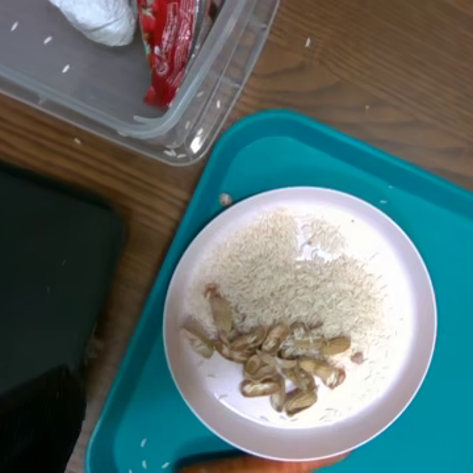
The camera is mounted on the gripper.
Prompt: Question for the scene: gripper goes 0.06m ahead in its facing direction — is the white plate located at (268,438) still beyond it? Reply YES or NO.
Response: YES

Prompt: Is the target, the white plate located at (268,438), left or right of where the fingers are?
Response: Left

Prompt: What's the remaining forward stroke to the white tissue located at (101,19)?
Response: 212mm

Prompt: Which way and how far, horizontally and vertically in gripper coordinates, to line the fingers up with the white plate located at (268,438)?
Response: Left 14mm, down 182mm

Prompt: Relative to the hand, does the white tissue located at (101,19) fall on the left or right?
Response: Left

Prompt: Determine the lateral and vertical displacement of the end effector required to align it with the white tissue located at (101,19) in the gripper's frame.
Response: Left 111mm, up 78mm

